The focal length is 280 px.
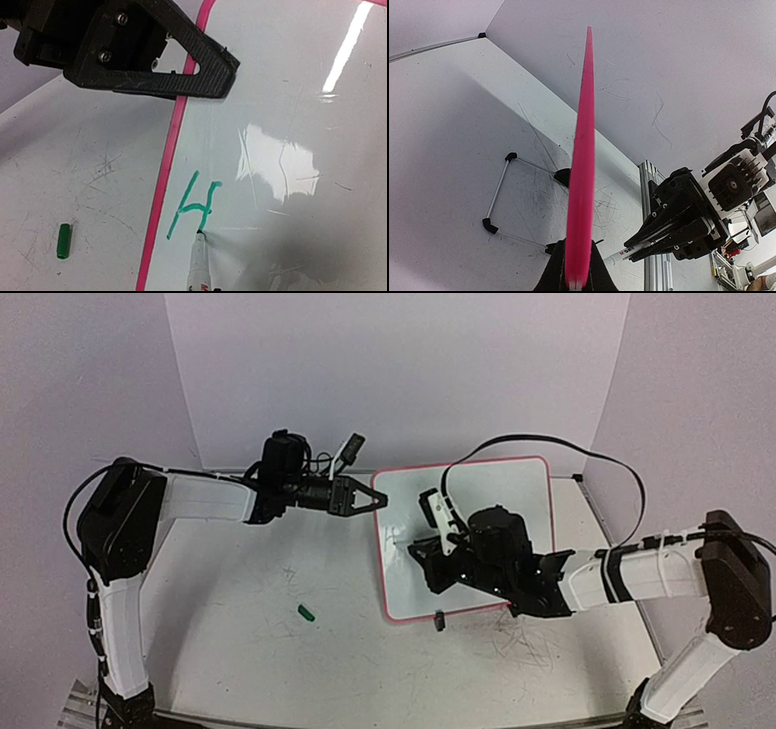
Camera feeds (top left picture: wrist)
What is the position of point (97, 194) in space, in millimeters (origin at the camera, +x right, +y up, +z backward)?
(-123, -61, -345)

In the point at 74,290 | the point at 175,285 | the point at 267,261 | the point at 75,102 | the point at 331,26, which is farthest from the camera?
the point at 75,102

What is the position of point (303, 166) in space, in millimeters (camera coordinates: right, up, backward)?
(48, -9, -119)

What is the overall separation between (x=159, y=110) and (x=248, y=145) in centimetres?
35.0

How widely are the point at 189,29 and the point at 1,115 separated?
57.2 cm

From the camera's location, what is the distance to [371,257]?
0.348ft

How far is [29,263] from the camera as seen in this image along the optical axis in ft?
0.90

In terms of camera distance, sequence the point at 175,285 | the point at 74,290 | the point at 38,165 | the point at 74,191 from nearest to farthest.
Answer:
the point at 175,285
the point at 74,290
the point at 74,191
the point at 38,165

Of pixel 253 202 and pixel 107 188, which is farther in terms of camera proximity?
pixel 107 188

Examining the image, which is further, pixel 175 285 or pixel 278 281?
pixel 175 285

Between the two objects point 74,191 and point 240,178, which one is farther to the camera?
point 74,191

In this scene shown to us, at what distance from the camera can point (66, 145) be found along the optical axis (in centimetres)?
42.3

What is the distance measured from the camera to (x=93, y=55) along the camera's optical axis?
0.14 metres

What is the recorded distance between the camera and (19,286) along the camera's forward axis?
0.829 ft

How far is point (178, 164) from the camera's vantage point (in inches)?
5.74

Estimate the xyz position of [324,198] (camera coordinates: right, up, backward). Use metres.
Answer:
(0.058, -0.023, -0.116)

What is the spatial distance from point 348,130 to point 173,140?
85 millimetres

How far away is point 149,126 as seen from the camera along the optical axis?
43.4cm

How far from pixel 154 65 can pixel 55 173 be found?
0.28 meters

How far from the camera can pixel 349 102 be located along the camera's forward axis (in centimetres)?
10.8

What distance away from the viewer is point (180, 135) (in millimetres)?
144

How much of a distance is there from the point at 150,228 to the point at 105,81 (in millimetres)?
84

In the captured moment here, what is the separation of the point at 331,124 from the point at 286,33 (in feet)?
0.15
